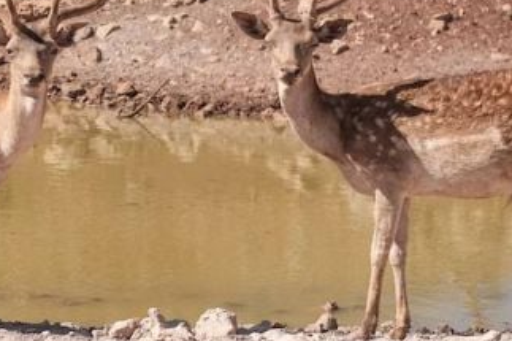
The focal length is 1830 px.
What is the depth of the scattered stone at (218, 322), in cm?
1273.4
